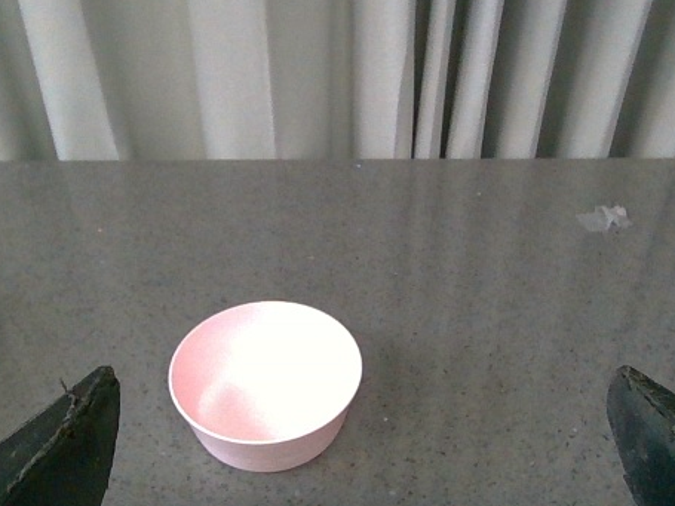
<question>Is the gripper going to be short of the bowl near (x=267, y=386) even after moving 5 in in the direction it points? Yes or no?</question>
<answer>yes</answer>
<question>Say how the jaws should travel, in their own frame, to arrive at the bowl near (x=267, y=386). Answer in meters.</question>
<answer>You'd move 0.042 m left, 0.221 m down and 0.236 m forward.</answer>
